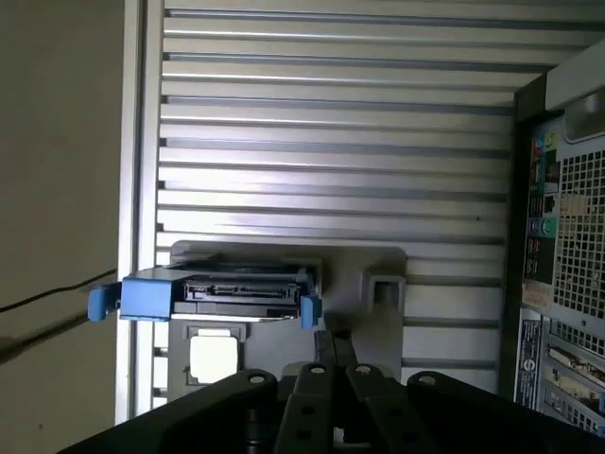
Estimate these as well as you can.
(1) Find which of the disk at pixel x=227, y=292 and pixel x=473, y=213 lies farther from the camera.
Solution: Pixel x=473, y=213
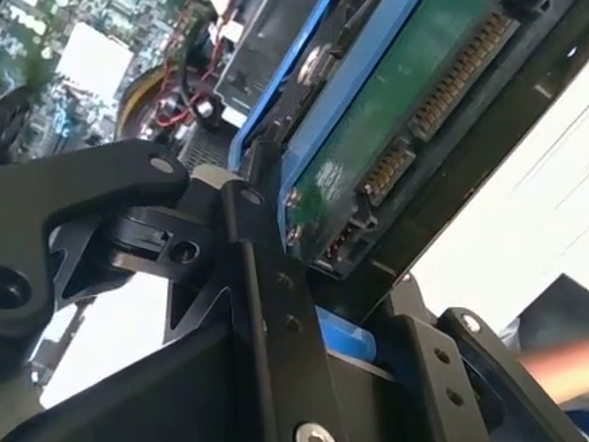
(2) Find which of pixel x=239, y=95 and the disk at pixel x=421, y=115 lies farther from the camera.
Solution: Pixel x=239, y=95
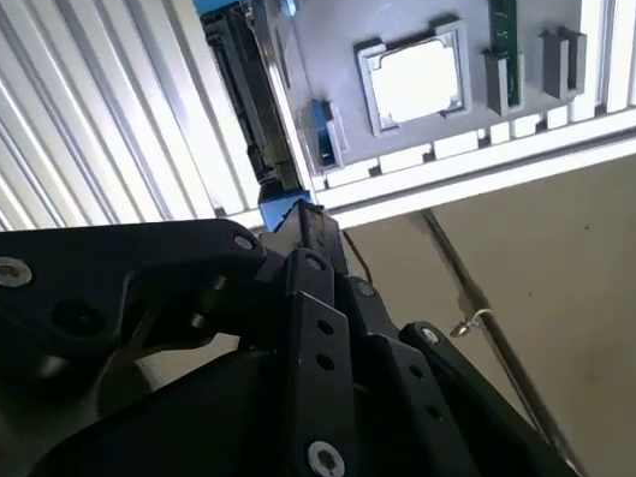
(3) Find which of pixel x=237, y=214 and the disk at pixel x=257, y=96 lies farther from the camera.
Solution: Pixel x=237, y=214
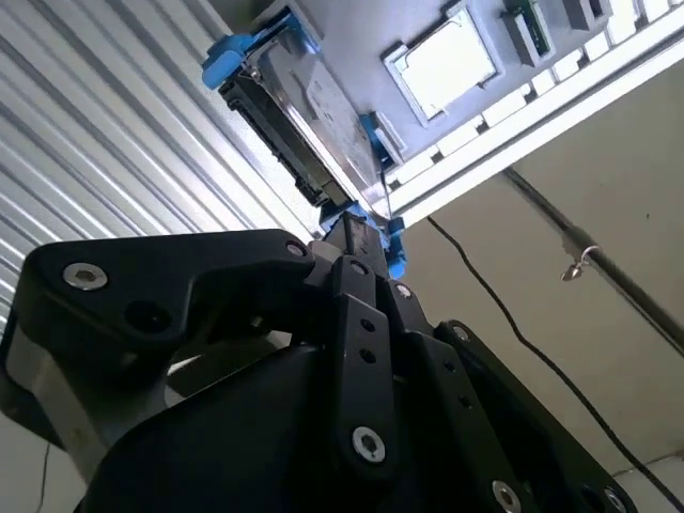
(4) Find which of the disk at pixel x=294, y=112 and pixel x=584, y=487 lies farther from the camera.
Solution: The disk at pixel x=294, y=112
